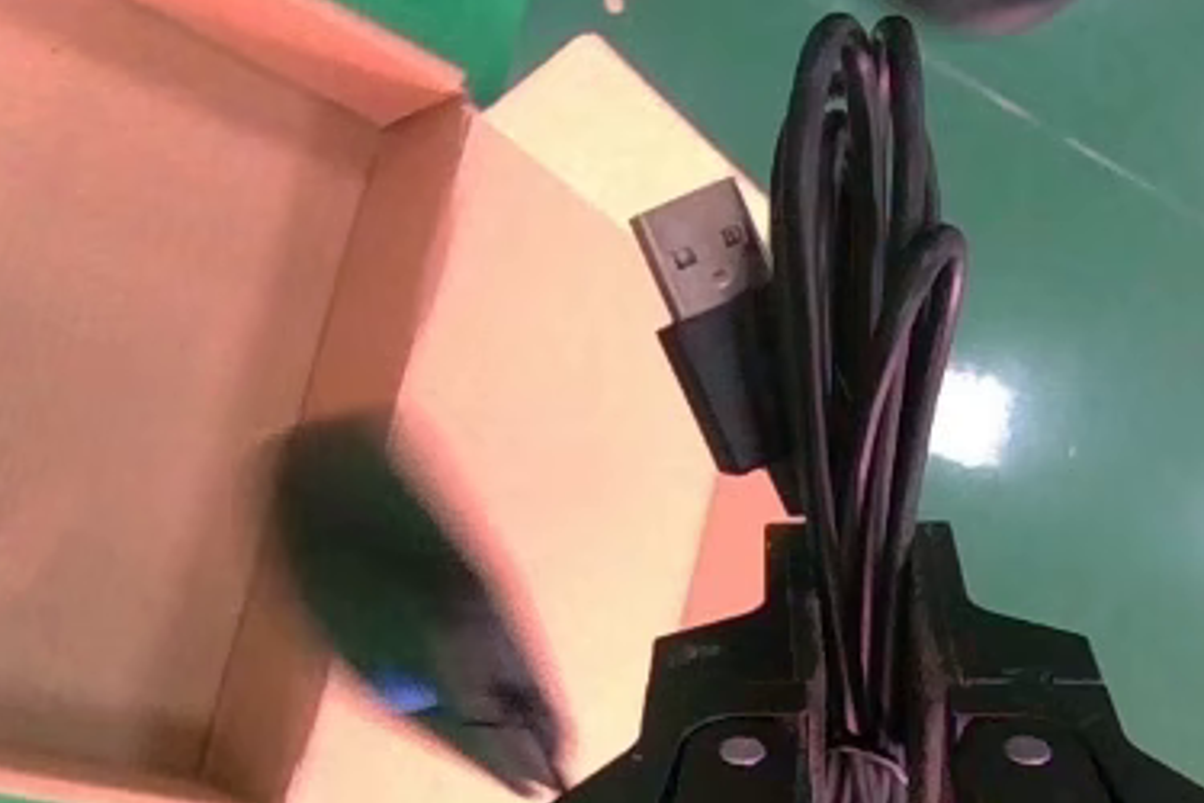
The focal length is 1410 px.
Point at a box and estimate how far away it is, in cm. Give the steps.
Location: (85, 213)
Edge pixels: (49, 802), (337, 7)
Apparent size = sqrt((337 - 49)^2 + (802 - 7)^2) = 846 px
Actual size ≈ 23.5 cm
Distance = focal length * actual size / apparent size = 1410 * 23.5 / 846 = 39.2 cm
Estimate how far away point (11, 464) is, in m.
0.386
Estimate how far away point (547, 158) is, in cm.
47.5
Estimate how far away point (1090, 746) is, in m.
0.115
